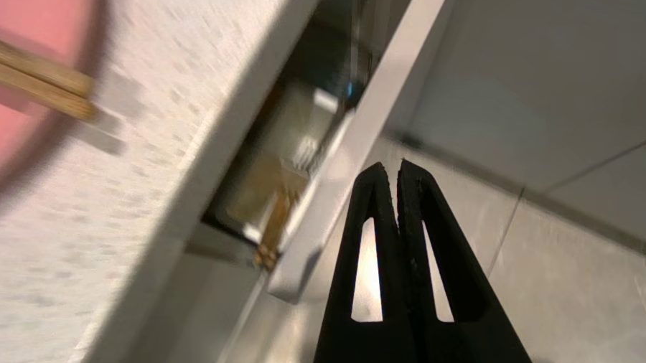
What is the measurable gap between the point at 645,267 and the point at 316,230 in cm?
100.0

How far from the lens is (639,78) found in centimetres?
49.2

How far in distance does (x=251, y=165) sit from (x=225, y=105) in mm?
313

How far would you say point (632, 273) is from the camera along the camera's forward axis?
0.955 metres

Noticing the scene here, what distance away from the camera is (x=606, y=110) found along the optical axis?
56.8 centimetres

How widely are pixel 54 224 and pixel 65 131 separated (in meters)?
0.042

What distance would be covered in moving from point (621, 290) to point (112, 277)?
1.066m

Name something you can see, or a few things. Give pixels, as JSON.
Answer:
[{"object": "pull-out dish rack", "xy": [355, 130]}]

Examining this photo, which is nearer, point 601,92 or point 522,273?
point 601,92

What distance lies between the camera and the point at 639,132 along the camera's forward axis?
1.885 ft

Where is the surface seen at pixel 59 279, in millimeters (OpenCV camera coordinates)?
(-111, 42, 200)

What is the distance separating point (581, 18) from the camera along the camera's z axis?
0.456 meters

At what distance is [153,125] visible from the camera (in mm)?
215

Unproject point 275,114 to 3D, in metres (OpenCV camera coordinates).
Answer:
(-0.053, -0.074, 0.528)

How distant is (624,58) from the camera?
476 millimetres

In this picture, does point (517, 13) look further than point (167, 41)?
Yes

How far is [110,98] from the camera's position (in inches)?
8.64

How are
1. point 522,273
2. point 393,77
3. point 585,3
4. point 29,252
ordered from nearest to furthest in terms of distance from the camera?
point 29,252 < point 393,77 < point 585,3 < point 522,273
